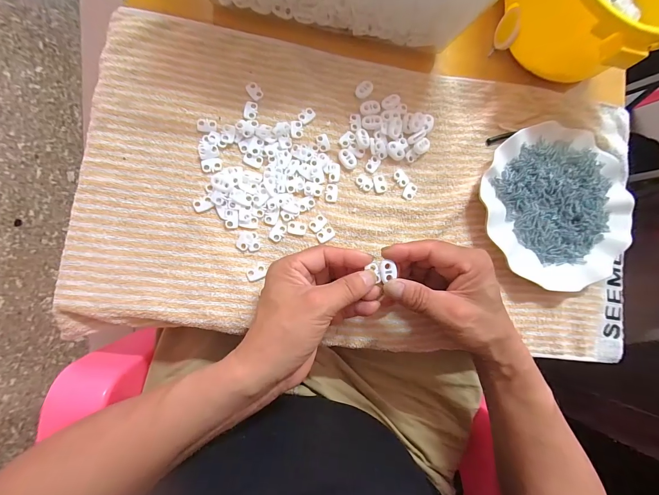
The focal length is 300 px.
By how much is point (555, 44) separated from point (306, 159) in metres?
0.283

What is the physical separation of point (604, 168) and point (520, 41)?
173 mm

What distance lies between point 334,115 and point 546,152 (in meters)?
0.246

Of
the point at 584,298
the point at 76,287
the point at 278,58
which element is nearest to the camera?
the point at 76,287

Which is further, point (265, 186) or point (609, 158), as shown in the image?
point (609, 158)

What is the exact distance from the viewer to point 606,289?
0.358 m

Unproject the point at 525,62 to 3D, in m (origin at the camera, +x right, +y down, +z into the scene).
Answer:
(0.225, -0.213, 0.342)

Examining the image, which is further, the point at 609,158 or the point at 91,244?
the point at 609,158

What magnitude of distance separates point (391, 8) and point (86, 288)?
0.381m

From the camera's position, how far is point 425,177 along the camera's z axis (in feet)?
1.083

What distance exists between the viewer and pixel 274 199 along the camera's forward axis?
295 mm

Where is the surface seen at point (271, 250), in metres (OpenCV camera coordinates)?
(-0.057, 0.003, 0.296)

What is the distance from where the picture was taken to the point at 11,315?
67.1cm

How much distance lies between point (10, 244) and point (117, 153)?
69.0 cm

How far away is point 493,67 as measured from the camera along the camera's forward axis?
0.370m

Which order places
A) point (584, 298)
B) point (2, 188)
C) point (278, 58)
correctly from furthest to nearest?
point (2, 188) > point (584, 298) > point (278, 58)

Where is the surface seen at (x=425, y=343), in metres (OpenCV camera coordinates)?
(0.100, 0.100, 0.309)

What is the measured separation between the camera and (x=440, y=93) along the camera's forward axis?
339mm

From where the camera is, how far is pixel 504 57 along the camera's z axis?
0.365 m

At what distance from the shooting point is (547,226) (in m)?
0.339

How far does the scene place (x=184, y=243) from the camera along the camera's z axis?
0.926ft

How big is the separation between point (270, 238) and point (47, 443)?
0.222 meters

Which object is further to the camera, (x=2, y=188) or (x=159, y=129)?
(x=2, y=188)
